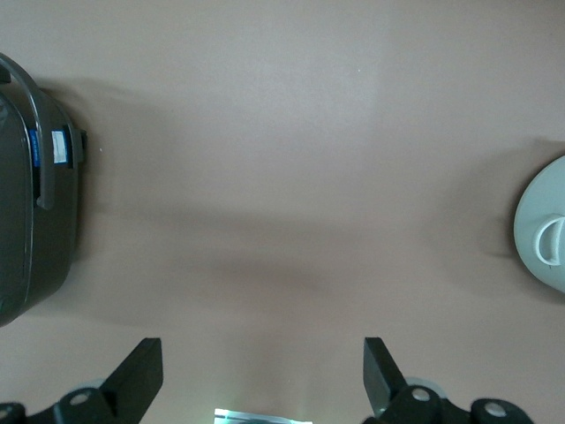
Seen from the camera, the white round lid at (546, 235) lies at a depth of 18.9 inches.
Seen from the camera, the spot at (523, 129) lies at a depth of 22.1 inches.
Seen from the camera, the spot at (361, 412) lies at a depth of 26.4 inches.
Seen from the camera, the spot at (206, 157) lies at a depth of 22.4 inches.
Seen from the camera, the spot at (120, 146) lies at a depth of 22.2 inches.
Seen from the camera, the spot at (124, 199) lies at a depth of 22.9 inches.
